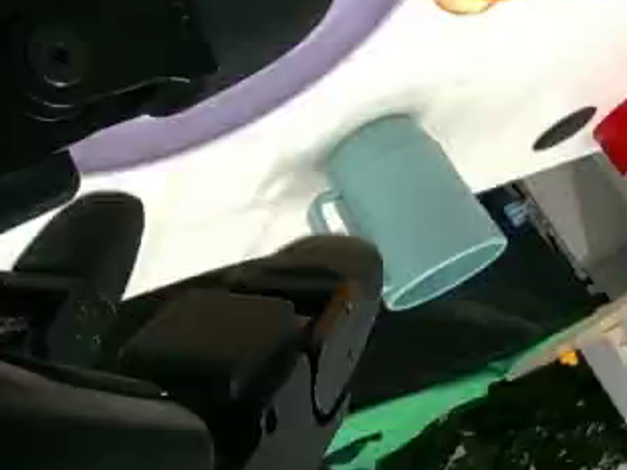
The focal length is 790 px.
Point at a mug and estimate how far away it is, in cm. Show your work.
Location: (398, 194)
Edge pixels: (342, 141), (448, 289)
Apparent size = sqrt((448 - 342)^2 + (289 - 141)^2) = 182 px
True size: about 11.0 cm
Depth = focal length * true size / apparent size = 790 * 11.0 / 182 = 47.7 cm
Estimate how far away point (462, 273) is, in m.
0.469
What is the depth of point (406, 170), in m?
0.442
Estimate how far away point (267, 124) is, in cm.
39.8
